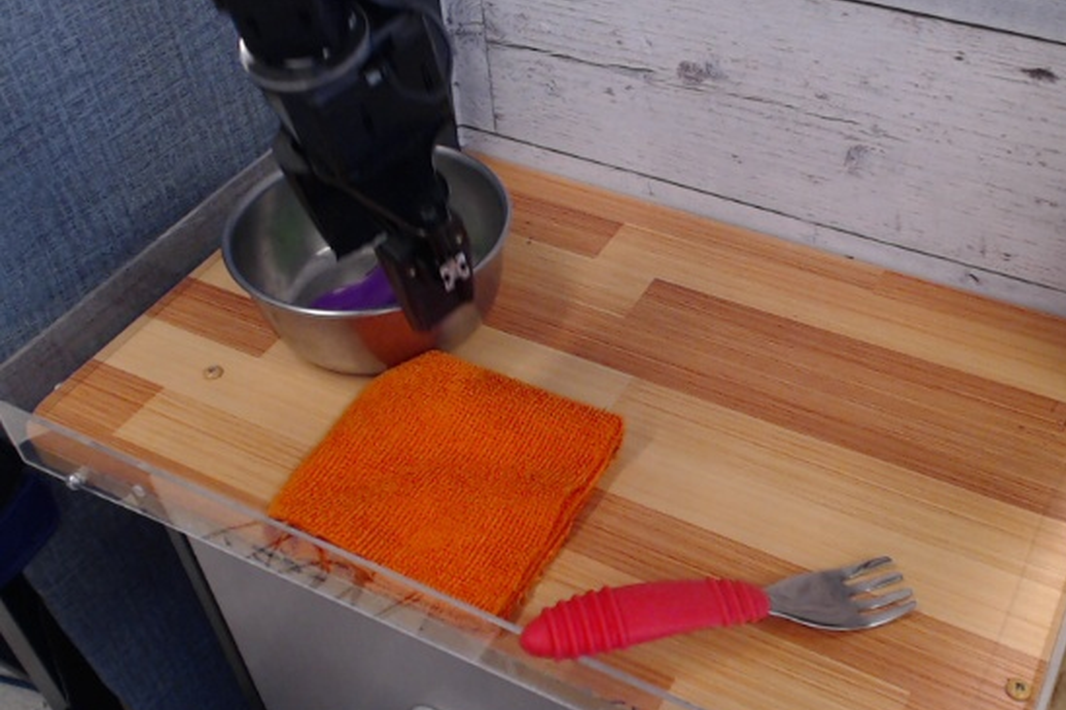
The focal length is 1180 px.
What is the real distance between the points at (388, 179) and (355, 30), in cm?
4.9
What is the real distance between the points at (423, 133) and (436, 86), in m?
0.016
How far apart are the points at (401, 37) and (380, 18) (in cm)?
0.8
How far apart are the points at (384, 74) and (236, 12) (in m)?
0.049
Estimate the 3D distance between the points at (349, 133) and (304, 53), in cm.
3.2
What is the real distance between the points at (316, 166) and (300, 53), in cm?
4.9
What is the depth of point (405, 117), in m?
0.387
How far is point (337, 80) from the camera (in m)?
0.352
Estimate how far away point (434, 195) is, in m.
0.378
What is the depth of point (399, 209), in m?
0.376
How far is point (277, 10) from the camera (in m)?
0.337
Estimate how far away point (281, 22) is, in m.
0.341
